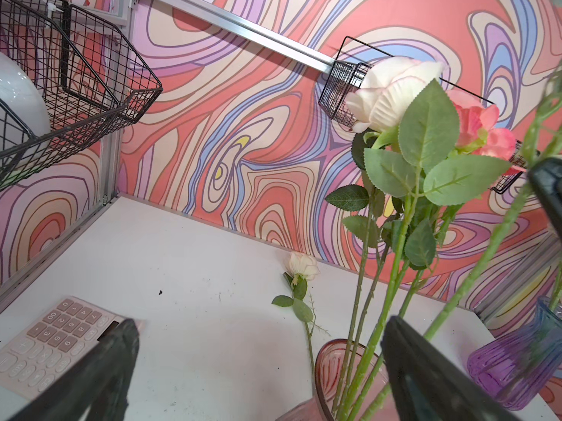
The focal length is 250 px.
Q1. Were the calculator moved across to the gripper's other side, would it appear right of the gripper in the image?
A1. yes

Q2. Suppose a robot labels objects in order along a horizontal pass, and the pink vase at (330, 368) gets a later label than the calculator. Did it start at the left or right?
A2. left

